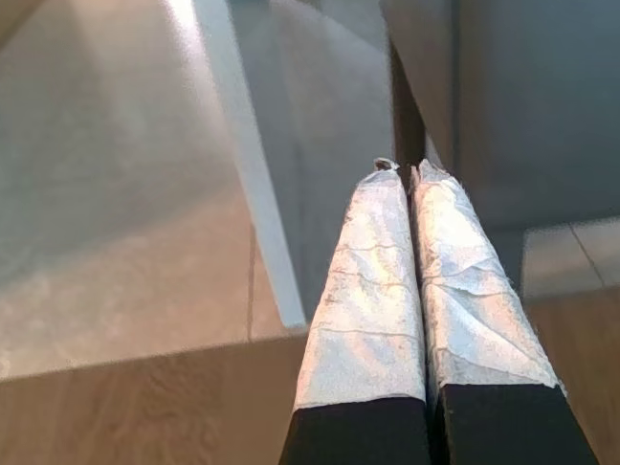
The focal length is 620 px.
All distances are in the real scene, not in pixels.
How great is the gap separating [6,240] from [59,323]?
34.3cm

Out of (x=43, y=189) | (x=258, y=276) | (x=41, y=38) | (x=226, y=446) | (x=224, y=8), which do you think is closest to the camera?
(x=224, y=8)

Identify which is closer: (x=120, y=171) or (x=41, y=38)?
(x=120, y=171)

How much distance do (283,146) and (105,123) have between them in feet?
2.797

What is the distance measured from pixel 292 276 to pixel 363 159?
505mm

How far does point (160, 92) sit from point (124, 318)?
3.054 ft

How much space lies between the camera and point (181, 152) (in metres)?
1.586

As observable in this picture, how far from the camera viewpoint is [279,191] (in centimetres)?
97.0

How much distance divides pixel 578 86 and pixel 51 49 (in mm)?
2349

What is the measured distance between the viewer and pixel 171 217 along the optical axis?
1.382 m

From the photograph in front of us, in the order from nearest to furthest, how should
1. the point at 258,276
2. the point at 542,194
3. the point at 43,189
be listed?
the point at 542,194 < the point at 258,276 < the point at 43,189

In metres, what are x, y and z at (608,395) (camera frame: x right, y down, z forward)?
(0.435, 0.238, 0.880)

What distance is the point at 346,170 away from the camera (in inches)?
55.33

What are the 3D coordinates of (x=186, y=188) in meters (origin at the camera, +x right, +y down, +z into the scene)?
(-0.285, -0.101, 1.460)

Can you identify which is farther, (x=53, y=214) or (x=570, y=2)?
(x=53, y=214)

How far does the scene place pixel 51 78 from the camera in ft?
6.866

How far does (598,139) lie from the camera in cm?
33.7

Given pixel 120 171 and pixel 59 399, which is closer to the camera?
pixel 59 399

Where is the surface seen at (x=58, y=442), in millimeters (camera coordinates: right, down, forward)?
(-380, 319, 971)

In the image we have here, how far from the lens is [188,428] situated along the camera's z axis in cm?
95.1

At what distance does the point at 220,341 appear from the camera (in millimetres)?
1079

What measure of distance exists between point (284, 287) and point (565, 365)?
45.7cm

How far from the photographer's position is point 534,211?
36.9 centimetres
